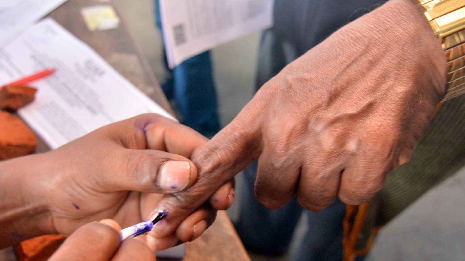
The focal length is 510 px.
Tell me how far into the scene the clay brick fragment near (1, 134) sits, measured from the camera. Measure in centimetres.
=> 40.2 centimetres
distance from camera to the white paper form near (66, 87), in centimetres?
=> 45.8 centimetres
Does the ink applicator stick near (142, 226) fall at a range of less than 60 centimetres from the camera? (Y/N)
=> Y
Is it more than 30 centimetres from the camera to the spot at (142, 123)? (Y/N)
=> Y
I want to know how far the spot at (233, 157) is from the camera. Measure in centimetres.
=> 33.2 centimetres
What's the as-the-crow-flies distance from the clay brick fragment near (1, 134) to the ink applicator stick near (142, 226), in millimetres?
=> 160 millimetres
